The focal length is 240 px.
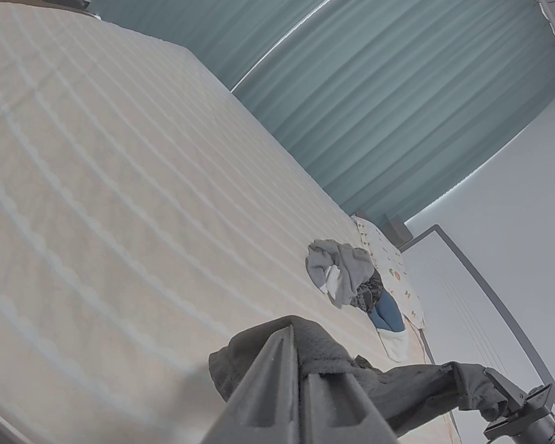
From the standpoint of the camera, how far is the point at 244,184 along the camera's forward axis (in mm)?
681

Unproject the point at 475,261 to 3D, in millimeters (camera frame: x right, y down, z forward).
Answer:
(1125, 242, 1089)

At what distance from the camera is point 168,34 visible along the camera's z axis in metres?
1.397

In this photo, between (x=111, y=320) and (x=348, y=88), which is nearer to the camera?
(x=111, y=320)

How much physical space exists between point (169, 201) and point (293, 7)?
163.0 cm

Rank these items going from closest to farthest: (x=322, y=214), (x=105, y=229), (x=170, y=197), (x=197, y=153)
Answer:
1. (x=105, y=229)
2. (x=170, y=197)
3. (x=197, y=153)
4. (x=322, y=214)

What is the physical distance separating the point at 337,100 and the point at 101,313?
5.562 ft

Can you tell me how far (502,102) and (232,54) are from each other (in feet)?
6.931

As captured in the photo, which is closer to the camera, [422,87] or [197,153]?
[197,153]

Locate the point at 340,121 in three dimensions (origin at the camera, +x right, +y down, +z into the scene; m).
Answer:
(0.439, -0.711, 1.560)

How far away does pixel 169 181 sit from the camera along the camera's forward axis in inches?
17.38

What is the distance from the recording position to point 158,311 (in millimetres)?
280

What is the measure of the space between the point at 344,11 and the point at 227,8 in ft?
2.656

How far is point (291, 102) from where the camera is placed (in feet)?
5.070

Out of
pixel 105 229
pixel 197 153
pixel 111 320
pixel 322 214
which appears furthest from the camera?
pixel 322 214

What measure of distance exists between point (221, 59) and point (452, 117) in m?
1.753

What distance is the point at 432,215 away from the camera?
164.2 cm

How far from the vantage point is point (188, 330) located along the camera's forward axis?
295mm

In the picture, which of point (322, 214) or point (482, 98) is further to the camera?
point (482, 98)

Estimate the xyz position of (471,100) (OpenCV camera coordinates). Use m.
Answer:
(1.443, -0.908, 1.307)

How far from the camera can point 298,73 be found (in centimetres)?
144.4

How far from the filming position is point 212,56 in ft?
4.765

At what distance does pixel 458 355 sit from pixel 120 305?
1.274 metres
